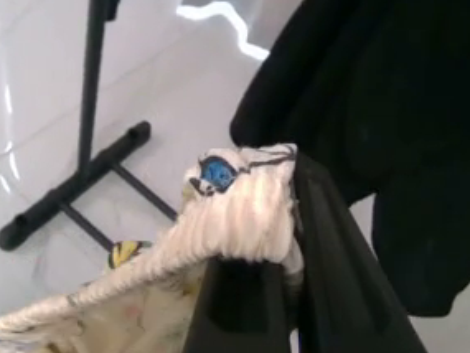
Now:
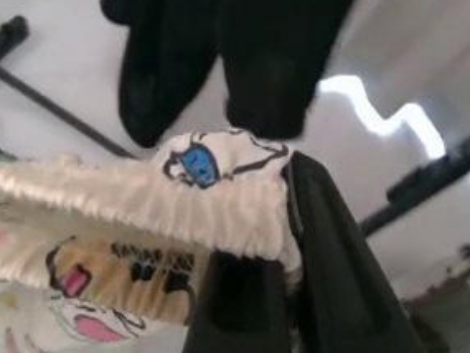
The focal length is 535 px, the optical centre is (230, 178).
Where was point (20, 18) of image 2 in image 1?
[145, 124]
